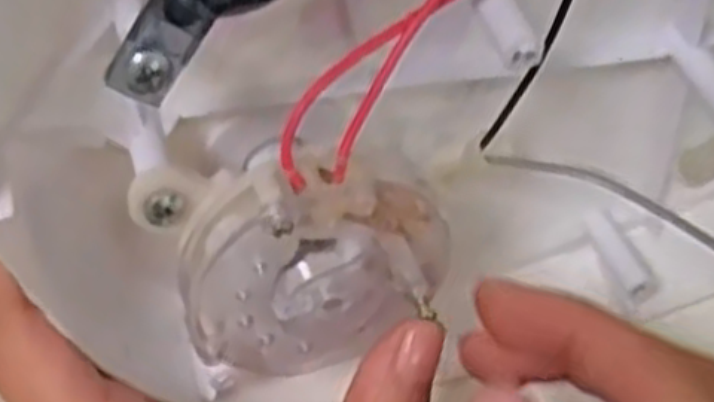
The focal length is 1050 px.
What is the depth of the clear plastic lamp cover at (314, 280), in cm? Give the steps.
Opposite edges: (179, 266), (445, 266)
Physical span ≈ 5.0 cm
Span in pixels = 445 - 179 = 266 px
Distance = focal length · physical span / span in pixels = 1050 · 5.0 / 266 = 19.7 cm
